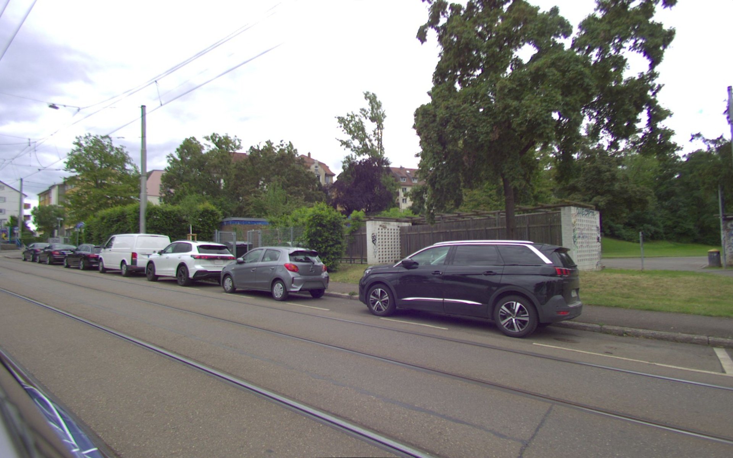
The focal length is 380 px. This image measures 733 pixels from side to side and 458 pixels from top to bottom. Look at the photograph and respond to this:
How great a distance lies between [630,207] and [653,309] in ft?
106

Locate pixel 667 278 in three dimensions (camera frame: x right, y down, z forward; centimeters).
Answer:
(885, 143, 1100)

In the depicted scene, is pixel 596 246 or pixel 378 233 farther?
pixel 378 233

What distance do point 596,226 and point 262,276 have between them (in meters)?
14.6

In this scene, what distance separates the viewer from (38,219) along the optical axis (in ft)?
180

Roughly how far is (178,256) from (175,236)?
13.6 meters

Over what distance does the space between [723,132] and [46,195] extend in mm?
102601

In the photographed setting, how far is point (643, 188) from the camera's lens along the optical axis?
109 ft

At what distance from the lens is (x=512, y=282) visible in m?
6.52

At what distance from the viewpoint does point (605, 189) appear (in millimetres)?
34289

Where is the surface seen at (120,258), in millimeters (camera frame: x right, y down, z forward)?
(-11023, 1365, 17501)

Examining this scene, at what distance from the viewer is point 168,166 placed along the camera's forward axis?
59520mm

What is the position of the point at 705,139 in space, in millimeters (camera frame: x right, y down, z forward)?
(15349, -3815, 16954)

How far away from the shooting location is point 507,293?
676 centimetres

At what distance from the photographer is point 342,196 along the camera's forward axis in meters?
57.6

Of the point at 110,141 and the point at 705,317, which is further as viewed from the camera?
the point at 110,141

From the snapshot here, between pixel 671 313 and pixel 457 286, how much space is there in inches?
179

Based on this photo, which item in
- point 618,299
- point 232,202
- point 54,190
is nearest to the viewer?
point 618,299

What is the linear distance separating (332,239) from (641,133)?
11412 mm

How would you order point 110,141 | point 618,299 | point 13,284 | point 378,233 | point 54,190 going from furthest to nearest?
point 54,190 → point 110,141 → point 378,233 → point 13,284 → point 618,299

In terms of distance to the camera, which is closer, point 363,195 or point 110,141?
point 110,141

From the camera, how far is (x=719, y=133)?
55.3 ft

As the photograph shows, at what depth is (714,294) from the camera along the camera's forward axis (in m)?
9.21
